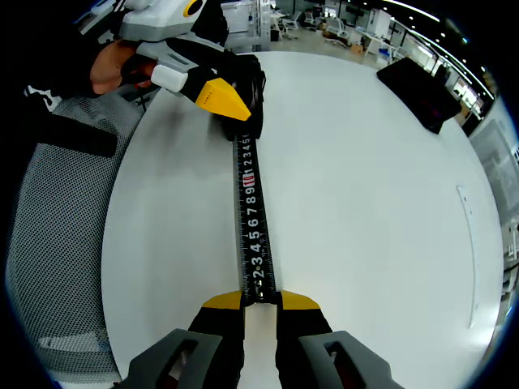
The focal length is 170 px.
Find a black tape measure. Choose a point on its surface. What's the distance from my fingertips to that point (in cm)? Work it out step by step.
Where the fingertips would meet: pixel (266, 284), depth: about 12.5 cm
Black tape measure: pixel (258, 283), depth: about 11.1 cm
Forward = object depth - fingertip depth = 11.1 - 12.5 = -1.4 cm
Right of the fingertips: about -0.7 cm
Down from the fingertips: about -0.8 cm
Total distance = sqrt(forward^2 + right^2 + down^2) = sqrt((-1.4)^2 + (-0.7)^2 + (-0.8)^2) = 1.8 cm
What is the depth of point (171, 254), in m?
0.140
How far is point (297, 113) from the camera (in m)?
0.205
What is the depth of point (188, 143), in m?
0.192
